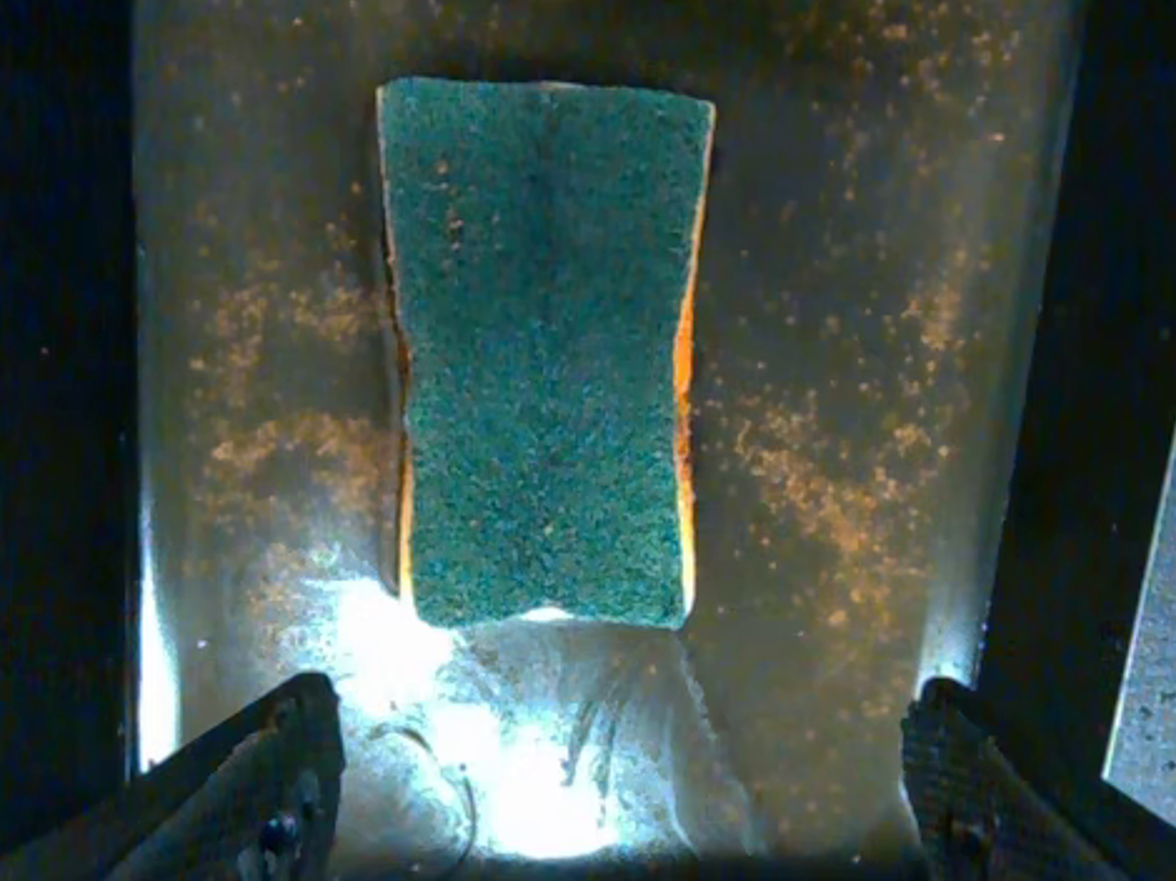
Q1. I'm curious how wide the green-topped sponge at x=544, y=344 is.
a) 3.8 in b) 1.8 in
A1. b)

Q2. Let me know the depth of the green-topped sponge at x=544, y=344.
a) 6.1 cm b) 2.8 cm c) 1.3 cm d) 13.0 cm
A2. d)

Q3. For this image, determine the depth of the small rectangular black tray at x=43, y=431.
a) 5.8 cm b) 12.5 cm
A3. b)

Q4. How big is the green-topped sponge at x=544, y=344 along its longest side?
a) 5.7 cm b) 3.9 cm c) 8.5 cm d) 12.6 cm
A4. c)

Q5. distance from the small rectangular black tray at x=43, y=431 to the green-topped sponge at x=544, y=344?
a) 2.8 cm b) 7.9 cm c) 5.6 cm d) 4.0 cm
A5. b)

